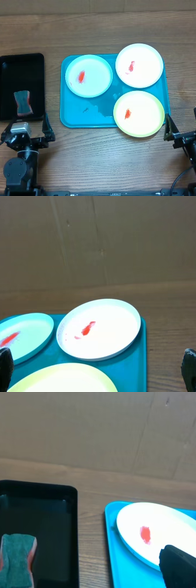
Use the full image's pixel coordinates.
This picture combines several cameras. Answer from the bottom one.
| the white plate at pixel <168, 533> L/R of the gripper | right |
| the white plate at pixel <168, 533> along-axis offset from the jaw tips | 8.5 inches |
